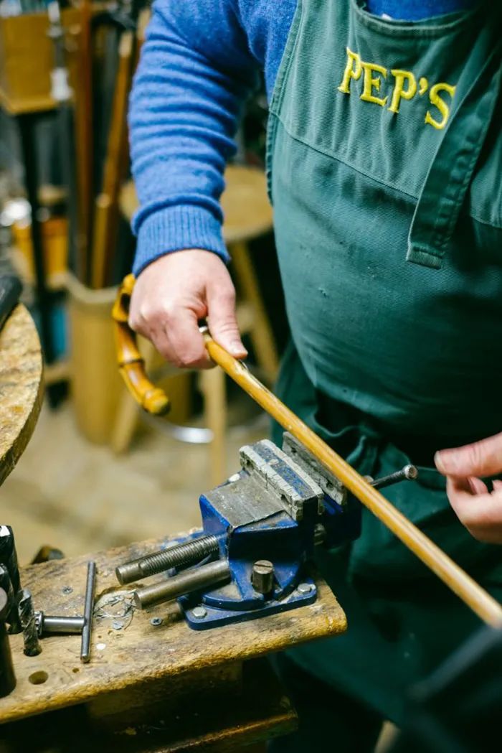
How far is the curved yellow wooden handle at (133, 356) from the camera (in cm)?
114.8
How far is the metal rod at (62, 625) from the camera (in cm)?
87.4
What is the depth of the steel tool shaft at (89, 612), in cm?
89.4
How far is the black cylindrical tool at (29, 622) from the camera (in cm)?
84.7
